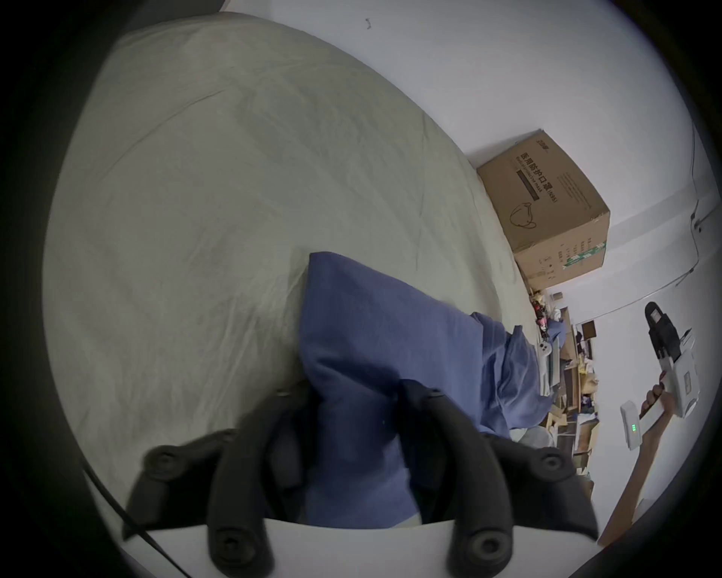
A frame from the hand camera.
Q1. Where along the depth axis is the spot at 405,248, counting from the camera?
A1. about 19.5 cm

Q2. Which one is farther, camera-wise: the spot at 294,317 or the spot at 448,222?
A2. the spot at 448,222

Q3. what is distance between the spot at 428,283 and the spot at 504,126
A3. about 117.2 cm

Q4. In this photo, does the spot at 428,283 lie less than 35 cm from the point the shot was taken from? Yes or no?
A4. yes

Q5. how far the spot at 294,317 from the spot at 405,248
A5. about 12.7 cm

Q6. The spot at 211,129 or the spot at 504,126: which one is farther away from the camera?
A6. the spot at 504,126

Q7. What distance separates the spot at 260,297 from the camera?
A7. about 10.0 cm

